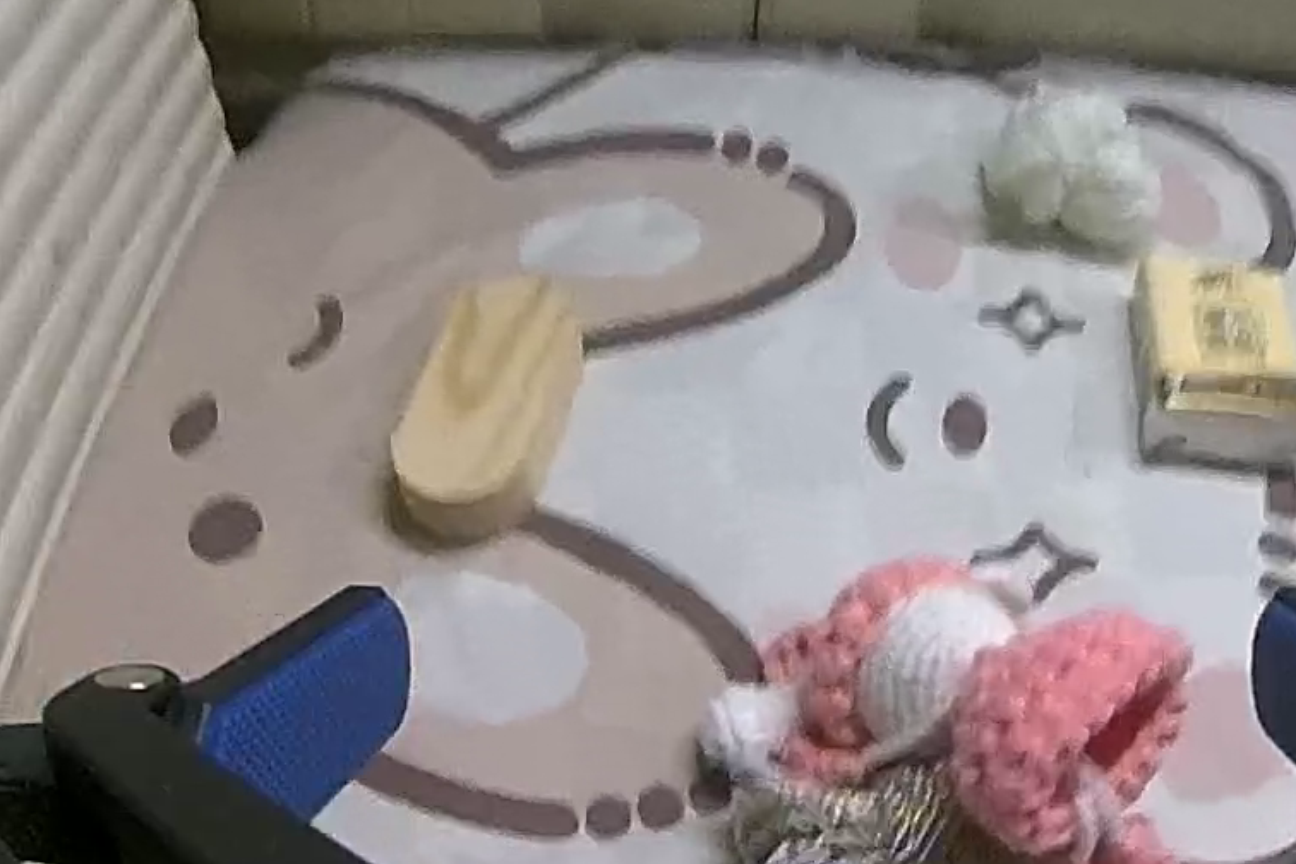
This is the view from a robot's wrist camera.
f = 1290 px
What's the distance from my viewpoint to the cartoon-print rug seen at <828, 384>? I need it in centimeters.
41
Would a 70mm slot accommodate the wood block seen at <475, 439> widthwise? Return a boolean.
True
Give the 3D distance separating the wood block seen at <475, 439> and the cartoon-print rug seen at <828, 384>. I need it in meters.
0.11
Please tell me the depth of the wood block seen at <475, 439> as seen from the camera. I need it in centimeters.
36
